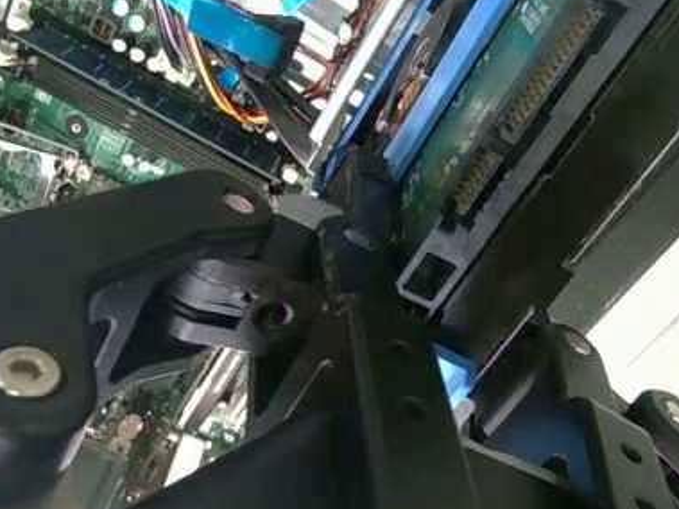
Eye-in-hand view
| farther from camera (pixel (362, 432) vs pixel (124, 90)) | pixel (124, 90) |
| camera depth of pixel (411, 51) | 19.4 cm |
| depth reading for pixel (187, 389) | 42.2 cm |
